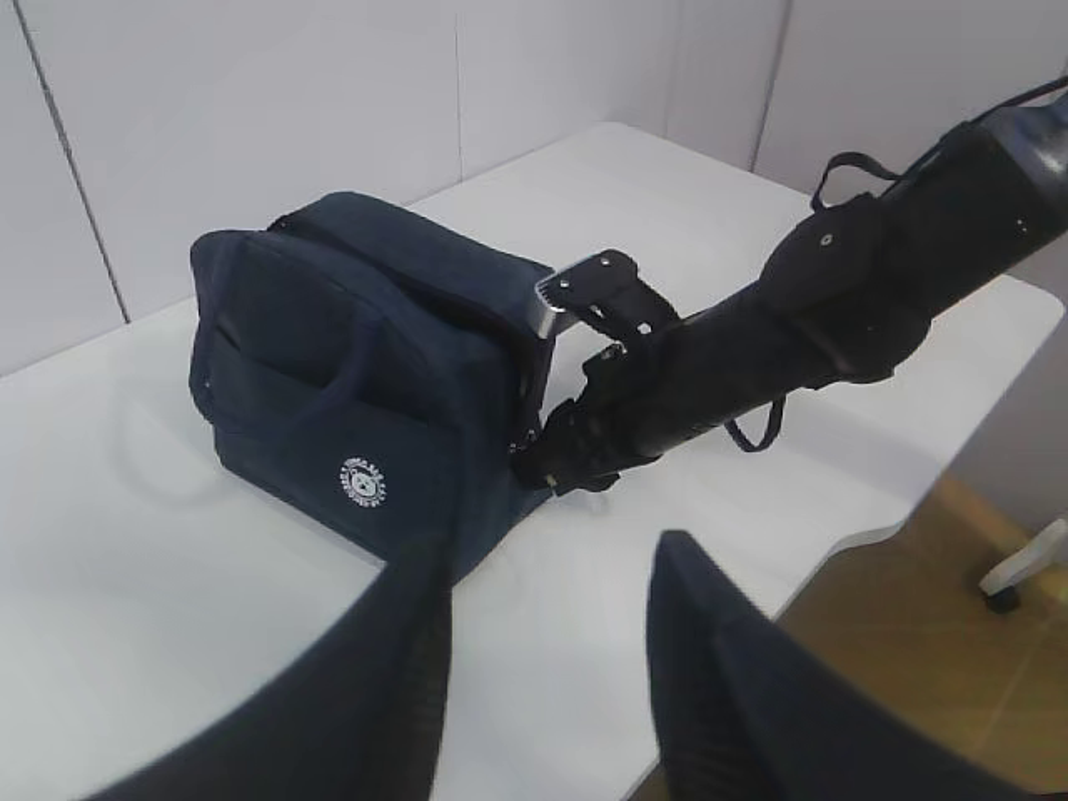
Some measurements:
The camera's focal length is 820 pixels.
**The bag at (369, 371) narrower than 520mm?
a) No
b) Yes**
b

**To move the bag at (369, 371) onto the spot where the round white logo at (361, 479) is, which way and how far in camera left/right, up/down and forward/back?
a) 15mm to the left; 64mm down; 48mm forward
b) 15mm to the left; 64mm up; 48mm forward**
a

